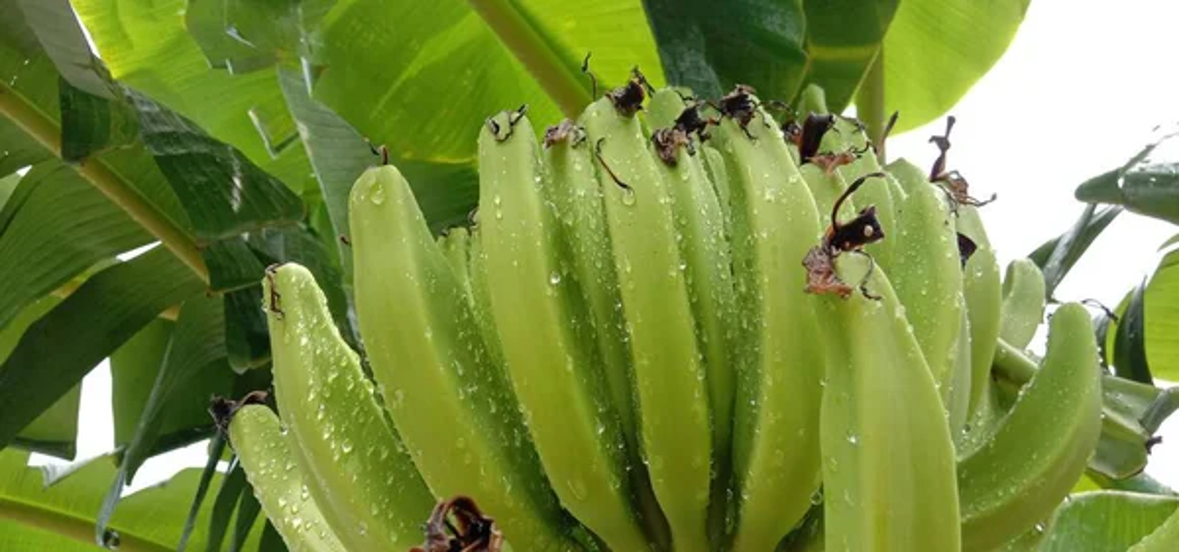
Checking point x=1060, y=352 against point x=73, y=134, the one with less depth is point x=1060, y=352.
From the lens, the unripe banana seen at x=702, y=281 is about 69.9 centimetres away.
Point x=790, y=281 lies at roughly 67.2 centimetres from the camera.
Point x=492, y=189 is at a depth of 69.8 centimetres.
